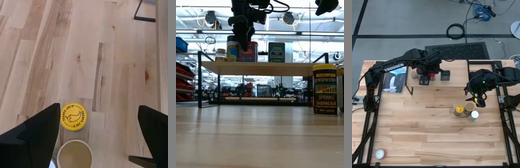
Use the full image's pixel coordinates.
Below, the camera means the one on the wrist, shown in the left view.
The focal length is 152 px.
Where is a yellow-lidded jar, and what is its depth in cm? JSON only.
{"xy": [73, 117], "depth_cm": 25.9}
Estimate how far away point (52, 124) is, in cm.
8.7
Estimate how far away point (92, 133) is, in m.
0.356
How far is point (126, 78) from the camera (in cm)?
40.1
